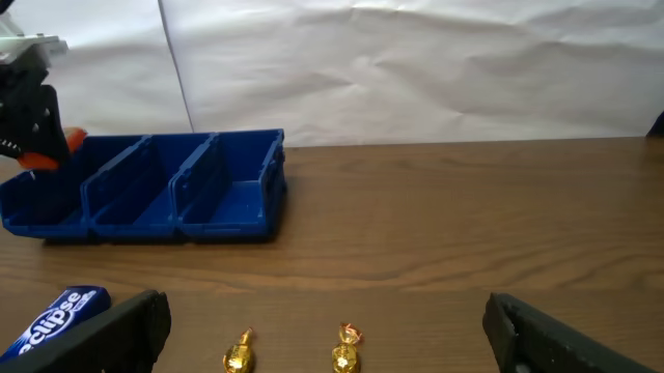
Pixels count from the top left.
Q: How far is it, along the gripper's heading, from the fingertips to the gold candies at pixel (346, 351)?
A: 9.5 cm
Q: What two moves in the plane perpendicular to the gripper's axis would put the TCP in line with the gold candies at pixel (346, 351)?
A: right by 1.0 cm, down by 15.6 cm
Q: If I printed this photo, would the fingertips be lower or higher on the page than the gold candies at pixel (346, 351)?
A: higher
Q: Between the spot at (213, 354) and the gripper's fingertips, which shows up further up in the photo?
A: the gripper's fingertips
